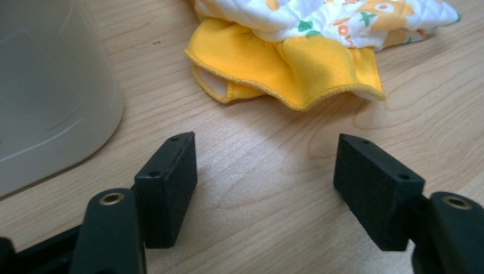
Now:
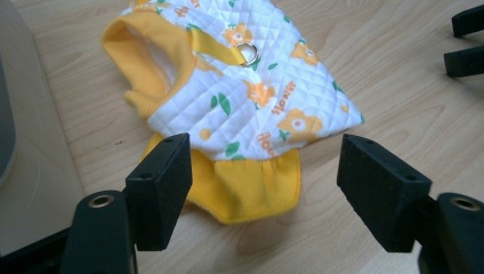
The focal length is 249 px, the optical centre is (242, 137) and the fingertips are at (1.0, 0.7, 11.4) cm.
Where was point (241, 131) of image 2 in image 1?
[311, 15]
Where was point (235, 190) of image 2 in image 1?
[315, 62]
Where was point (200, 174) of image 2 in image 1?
[261, 65]
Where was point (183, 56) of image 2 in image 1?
out of view
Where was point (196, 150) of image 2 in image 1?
[258, 31]
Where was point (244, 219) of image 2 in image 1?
[329, 92]
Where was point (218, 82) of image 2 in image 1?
out of view
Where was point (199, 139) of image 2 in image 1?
[266, 9]
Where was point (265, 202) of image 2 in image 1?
[355, 75]
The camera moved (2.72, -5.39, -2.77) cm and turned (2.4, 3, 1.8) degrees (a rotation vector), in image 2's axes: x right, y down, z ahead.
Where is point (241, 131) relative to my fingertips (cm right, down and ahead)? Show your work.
In image 1: (311, 15)
Lens distortion: small
With the camera's turn undone = (311, 15) rotated by (-2.4, -3, -1.8) degrees = (292, 27)
Parallax in y = 27 - 131 = -104 px
Pixels from centre = 27 - 137 = -110 px
Depth = (focal length * move down - pixels from centre * move ahead) / parallax = (249 * (-5.39) - (-110) * (-2.77)) / (-104) = (-1342.11 - 304.7) / (-104) = -1646.81 / (-104) = 15.8 cm
Right of the camera = (x - centre x) * depth / focal length = (241 - 242) * 15.8 / 249 = -0.1 cm
Down from the camera = (y - centre y) * depth / focal length = (131 - 137) * 15.8 / 249 = -0.4 cm
Offset = (right, down, depth) - fingertips = (-0.1, -0.4, 15.8) - (1.0, 0.7, 11.4) = (-1.1, -1.1, 4.4) cm
Would closing now pinch that exact spot? no
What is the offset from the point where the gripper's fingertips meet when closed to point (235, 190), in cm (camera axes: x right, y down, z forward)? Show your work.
In image 1: (315, 62)
Lens distortion: small
With the camera's turn undone = (315, 62) rotated by (-2.4, -3, -1.8) degrees = (298, 72)
Parallax in y = 72 - 190 = -118 px
Pixels from centre = 72 - 137 = -65 px
Depth = (focal length * move down - pixels from centre * move ahead) / parallax = (249 * (-5.39) - (-65) * (-2.77)) / (-118) = (-1342.11 - 180.05) / (-118) = -1522.16 / (-118) = 12.9 cm
Right of the camera = (x - centre x) * depth / focal length = (235 - 242) * 12.9 / 249 = -0.4 cm
Down from the camera = (y - centre y) * depth / focal length = (190 - 137) * 12.9 / 249 = 2.7 cm
Offset = (right, down, depth) - fingertips = (-0.4, 2.7, 12.9) - (1.0, 0.7, 11.4) = (-1.4, 2.0, 1.5) cm
Would closing now pinch that exact spot? no
